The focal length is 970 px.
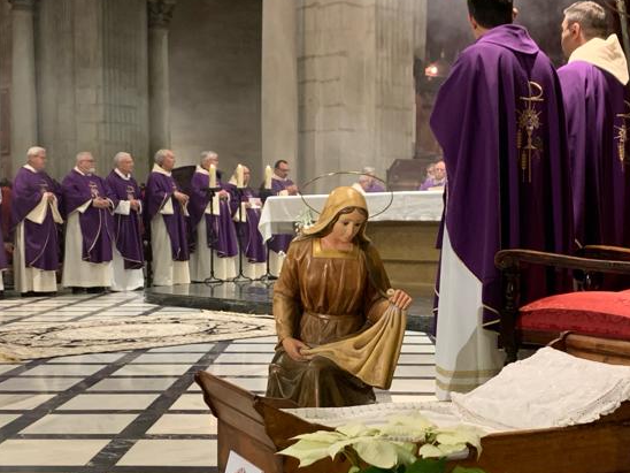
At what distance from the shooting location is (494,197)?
15.0 feet

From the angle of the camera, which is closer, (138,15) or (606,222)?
(606,222)

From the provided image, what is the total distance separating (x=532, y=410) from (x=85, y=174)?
11.5 m

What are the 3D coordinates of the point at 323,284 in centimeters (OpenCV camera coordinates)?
(3, 17, 346)

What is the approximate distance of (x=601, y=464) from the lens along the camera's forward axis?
269cm

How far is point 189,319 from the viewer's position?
9748mm

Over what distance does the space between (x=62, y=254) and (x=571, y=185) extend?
1032 cm

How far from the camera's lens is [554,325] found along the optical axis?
13.2 feet

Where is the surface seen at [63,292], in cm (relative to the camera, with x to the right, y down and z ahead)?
(-365, 82, 1411)

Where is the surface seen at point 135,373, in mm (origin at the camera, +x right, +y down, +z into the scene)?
(-1192, 907, 6406)

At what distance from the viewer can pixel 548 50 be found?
40.3 ft

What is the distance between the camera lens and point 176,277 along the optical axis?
47.9ft

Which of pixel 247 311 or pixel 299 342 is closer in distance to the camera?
pixel 299 342

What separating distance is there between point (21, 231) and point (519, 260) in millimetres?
10002

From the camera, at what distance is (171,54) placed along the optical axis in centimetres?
2354

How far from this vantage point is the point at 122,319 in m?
9.82

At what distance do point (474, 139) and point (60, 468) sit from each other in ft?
7.83

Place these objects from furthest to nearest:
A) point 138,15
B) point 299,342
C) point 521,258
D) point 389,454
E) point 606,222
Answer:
1. point 138,15
2. point 606,222
3. point 521,258
4. point 299,342
5. point 389,454

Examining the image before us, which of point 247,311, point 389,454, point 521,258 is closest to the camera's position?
point 389,454

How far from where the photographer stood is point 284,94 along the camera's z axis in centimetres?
1486

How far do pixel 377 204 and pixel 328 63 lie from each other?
21.4ft

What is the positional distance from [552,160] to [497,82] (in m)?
0.54
